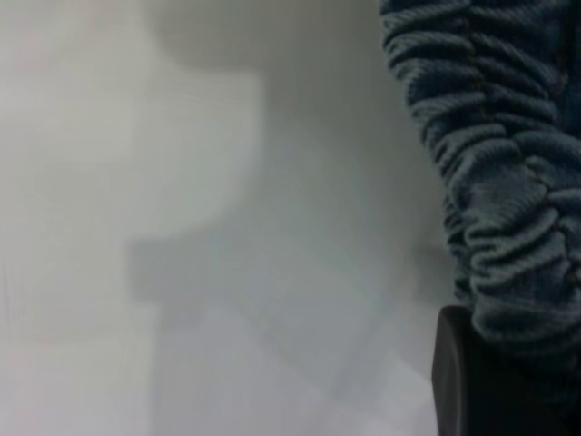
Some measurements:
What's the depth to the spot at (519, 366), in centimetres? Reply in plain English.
Seen from the camera, the spot at (519, 366) lies at a depth of 10.5 centimetres.

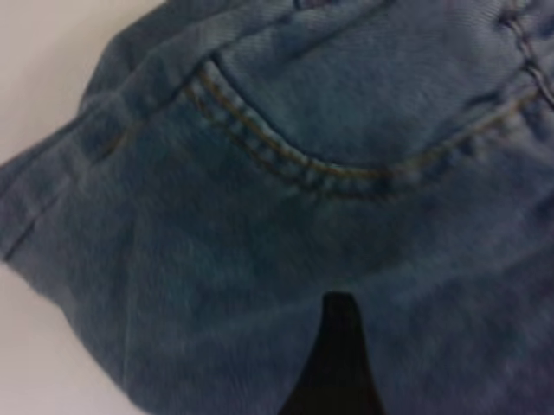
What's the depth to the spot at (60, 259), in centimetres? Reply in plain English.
Seen from the camera, the spot at (60, 259) lies at a depth of 22.8 centimetres.

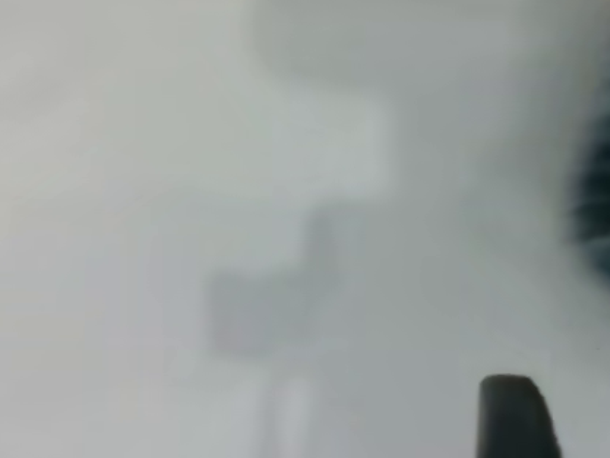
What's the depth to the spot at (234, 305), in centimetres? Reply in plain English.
Seen from the camera, the spot at (234, 305) lies at a depth of 24.7 centimetres.

